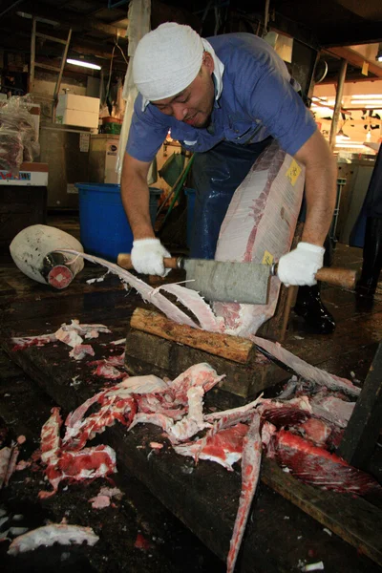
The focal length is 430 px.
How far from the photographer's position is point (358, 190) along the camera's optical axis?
8.25m

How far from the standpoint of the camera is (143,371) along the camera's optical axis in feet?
6.78

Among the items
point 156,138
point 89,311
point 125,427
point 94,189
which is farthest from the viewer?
point 94,189

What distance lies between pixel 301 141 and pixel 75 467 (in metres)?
1.61

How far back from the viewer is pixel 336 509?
1.23 m

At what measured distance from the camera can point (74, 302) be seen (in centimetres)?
339

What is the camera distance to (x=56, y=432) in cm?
174

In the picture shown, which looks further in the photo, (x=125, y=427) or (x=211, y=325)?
(x=211, y=325)

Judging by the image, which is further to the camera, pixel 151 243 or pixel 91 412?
pixel 151 243

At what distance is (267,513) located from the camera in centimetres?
127

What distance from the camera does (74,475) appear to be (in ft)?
5.05

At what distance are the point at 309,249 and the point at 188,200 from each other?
12.0 feet

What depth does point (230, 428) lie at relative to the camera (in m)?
1.64

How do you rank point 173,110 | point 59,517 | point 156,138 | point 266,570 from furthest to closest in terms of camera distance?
point 156,138
point 173,110
point 59,517
point 266,570

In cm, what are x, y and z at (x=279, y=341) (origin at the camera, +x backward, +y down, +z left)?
(-233, 30, -48)

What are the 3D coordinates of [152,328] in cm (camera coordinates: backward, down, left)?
(-203, 20, 18)

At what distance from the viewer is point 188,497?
1346mm

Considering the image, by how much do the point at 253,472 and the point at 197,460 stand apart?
0.68ft

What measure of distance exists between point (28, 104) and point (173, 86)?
12.5 ft

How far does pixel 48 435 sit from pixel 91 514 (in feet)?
1.47

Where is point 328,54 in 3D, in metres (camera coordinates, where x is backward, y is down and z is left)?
(-6.92, -3.74, -2.21)

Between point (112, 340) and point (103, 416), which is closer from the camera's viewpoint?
point (103, 416)

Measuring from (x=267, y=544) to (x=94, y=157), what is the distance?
25.9 ft
